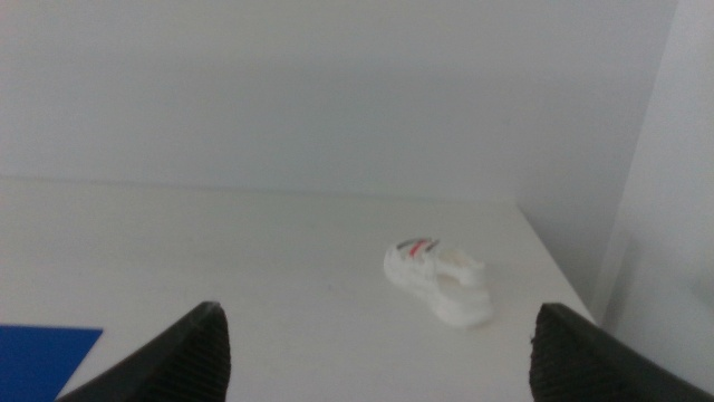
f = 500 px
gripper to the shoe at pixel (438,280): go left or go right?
Going by the photo, right.
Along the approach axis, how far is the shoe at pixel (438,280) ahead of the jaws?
About 287 millimeters.
